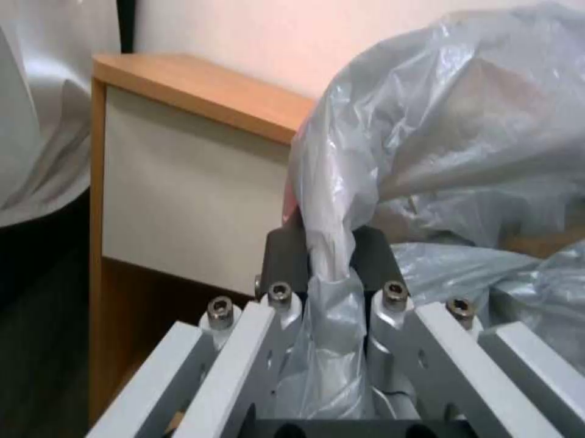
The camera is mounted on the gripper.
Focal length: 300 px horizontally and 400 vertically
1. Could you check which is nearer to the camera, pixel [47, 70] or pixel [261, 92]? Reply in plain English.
The nearer one is pixel [47, 70].
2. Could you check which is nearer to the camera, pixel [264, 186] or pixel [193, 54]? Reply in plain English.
The nearer one is pixel [264, 186].
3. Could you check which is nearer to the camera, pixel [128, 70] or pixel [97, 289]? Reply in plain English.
The nearer one is pixel [128, 70].
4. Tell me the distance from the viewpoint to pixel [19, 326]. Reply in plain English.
Roughly 17.2 inches.
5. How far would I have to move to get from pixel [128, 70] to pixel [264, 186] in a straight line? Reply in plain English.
roughly 5.8 inches
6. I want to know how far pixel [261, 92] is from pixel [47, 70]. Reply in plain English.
Approximately 9.9 inches.
